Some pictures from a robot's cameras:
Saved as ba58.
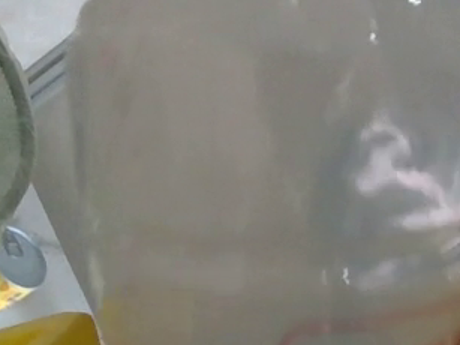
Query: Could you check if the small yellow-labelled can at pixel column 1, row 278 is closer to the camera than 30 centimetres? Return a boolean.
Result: False
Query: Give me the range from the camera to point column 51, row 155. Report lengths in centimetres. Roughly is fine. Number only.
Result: 92
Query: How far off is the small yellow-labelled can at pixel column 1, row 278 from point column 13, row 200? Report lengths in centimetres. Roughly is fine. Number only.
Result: 32
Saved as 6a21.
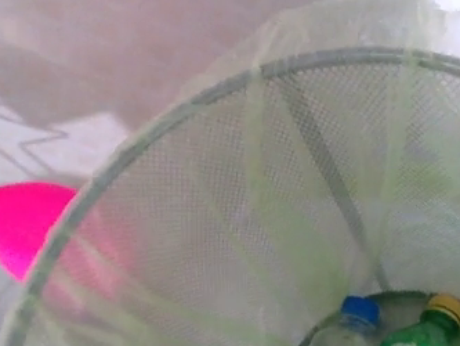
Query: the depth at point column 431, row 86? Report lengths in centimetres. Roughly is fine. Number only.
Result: 23
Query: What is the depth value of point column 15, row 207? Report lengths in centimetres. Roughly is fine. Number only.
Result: 37
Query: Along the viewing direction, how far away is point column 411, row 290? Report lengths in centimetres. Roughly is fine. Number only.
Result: 42
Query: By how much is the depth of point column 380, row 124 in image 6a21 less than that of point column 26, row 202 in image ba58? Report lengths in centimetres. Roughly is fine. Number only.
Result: 55
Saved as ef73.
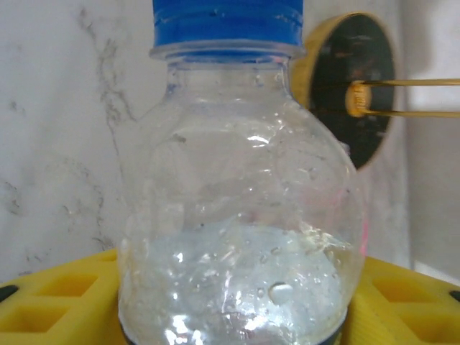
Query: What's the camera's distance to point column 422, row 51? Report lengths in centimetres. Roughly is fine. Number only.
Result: 34
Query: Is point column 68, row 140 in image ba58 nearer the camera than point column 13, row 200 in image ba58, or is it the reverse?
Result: point column 13, row 200 in image ba58
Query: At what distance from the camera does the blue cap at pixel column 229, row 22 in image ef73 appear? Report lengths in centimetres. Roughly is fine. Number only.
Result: 6
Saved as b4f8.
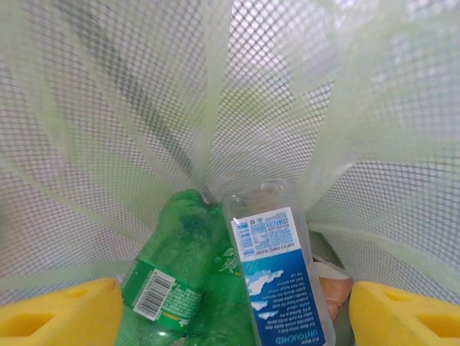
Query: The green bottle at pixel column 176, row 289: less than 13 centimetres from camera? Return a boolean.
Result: False
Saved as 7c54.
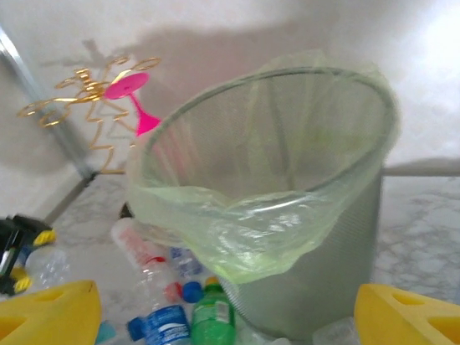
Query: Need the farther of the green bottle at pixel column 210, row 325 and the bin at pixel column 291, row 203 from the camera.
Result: green bottle
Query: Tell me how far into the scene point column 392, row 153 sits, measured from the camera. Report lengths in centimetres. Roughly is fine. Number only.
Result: 63
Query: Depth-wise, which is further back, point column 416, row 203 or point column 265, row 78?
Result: point column 416, row 203
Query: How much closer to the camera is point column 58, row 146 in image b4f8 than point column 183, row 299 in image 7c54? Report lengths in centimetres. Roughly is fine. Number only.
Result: 34
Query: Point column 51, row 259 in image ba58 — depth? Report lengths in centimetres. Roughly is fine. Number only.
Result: 79
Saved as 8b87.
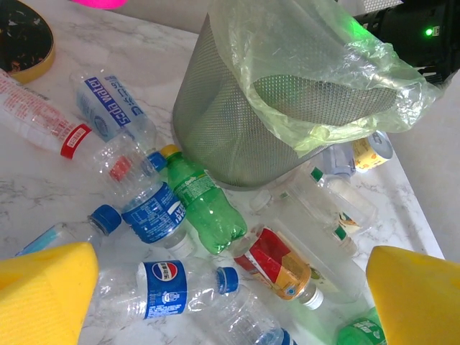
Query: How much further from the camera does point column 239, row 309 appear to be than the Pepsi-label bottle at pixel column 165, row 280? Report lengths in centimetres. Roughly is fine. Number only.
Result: 7
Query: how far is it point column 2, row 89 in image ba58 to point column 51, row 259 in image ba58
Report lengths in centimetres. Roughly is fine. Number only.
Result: 44
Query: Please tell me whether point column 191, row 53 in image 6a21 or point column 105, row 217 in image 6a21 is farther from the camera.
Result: point column 191, row 53 in image 6a21
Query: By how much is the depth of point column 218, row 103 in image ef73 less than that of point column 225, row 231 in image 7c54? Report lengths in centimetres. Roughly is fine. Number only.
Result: 18
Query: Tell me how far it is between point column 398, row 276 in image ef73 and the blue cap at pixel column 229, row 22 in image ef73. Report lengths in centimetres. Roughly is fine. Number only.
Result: 7
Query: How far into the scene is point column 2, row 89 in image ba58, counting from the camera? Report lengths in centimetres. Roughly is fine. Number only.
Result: 39
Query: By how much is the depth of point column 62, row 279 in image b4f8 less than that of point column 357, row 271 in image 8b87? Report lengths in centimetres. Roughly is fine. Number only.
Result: 20
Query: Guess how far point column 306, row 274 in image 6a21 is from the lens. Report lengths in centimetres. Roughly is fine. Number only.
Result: 40
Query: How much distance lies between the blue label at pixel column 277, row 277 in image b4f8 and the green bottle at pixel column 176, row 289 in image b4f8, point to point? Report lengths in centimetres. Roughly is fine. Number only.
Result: 7
